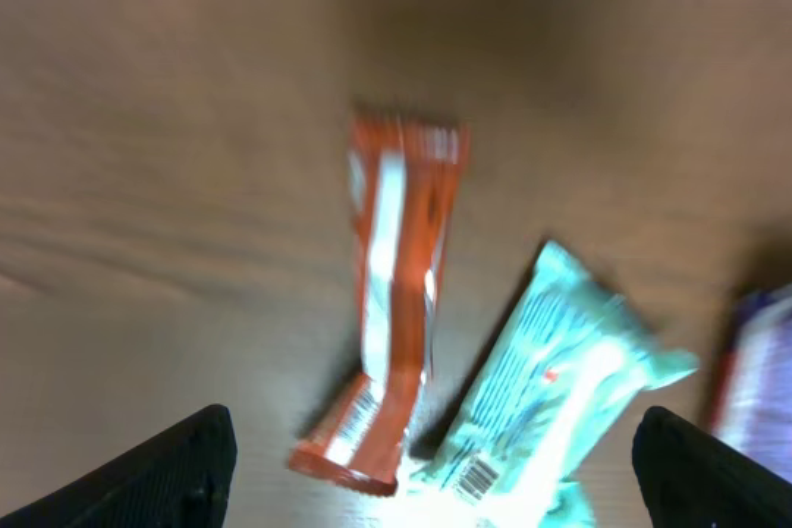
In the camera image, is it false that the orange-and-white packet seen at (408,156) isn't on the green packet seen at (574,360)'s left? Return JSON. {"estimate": "yes"}
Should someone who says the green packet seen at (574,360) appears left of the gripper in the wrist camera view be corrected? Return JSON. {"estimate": "yes"}
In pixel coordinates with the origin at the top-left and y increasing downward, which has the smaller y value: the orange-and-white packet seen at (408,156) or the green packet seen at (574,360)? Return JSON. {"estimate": "the orange-and-white packet"}
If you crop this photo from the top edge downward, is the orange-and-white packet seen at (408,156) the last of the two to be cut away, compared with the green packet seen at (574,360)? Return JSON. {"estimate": "no"}
